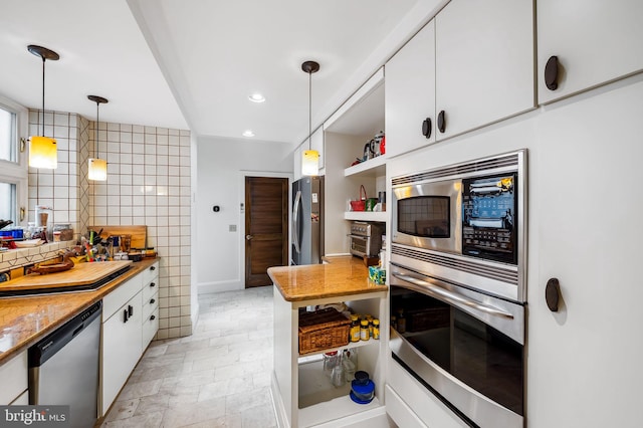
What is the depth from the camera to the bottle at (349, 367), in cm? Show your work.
Opposite edges: (347, 349), (351, 380)
Physical size parallel to the image plane ≈ 23.6 cm
Size in the image = √((351 − 347)² + (380 − 349)²) = 31 px
Focal length ≈ 260 px
Depth = focal length × physical size / size in the image = 260 × 23.6 / 31 = 197.9 cm
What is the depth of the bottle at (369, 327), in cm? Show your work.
Opposite edges: (367, 314), (370, 336)
Physical size parallel to the image plane ≈ 14.3 cm
Size in the image = √((370 − 367)² + (336 − 314)²) = 22 px
Depth = focal length × physical size / size in the image = 260 × 14.3 / 22 = 169.0 cm
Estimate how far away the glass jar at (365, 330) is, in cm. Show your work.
Opposite edges: (365, 319), (365, 340)
Physical size parallel to the image plane ≈ 13.8 cm
Size in the image = 340 − 319 = 21 px
Depth = focal length × physical size / size in the image = 260 × 13.8 / 21 = 170.9 cm
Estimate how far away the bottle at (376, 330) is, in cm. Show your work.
Opposite edges: (375, 318), (375, 339)
Physical size parallel to the image plane ≈ 13.6 cm
Size in the image = 339 − 318 = 21 px
Depth = focal length × physical size / size in the image = 260 × 13.6 / 21 = 168.4 cm
